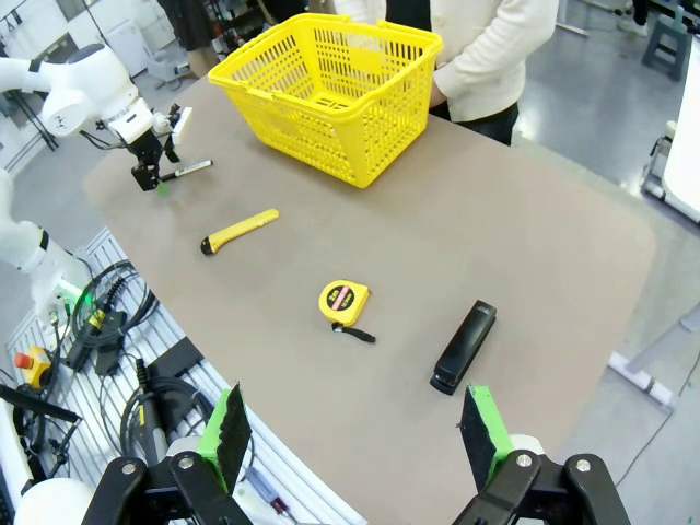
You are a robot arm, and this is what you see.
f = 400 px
depth check: the tape measure near x=345, y=301 vs the stapler near x=465, y=346, which is farther
Answer:
the tape measure
From the camera, how far is the spot at x=643, y=80?
Answer:
roughly 2016 mm
Range to the utility knife near x=238, y=230?
Answer:
roughly 648 mm
nearer the camera? the spot at x=685, y=393 or the spot at x=555, y=426
Answer:
the spot at x=555, y=426
Which is closer: the spot at x=92, y=38, the spot at x=358, y=448?
Answer:
the spot at x=358, y=448
Depth to the spot at x=18, y=356, please.
Answer:
roughly 680 mm
Guess how far the spot at x=602, y=277 is from the lens.
Answer:
roughly 489 mm
